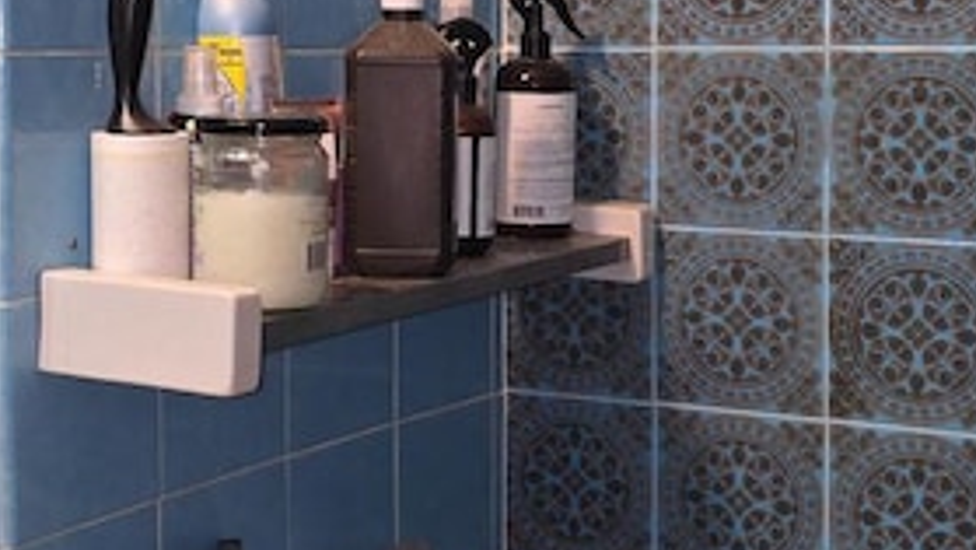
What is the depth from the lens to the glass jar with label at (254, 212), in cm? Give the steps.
Edges: (270, 115), (270, 312)
Physical span across the view ≈ 13.3 cm
Span in the image = 312 - 115 = 197 px
Focal length ≈ 1800 px
Depth = focal length · physical span / span in the image = 1800 · 13.3 / 197 = 121.5 cm
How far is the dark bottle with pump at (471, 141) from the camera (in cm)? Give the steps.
Edges: (464, 0), (483, 252)
Physical span across the view ≈ 21.0 cm
Span in the image = √((483 - 464)² + (252 - 0)²) = 253 px
Depth = focal length · physical span / span in the image = 1800 · 21.0 / 253 = 149.4 cm
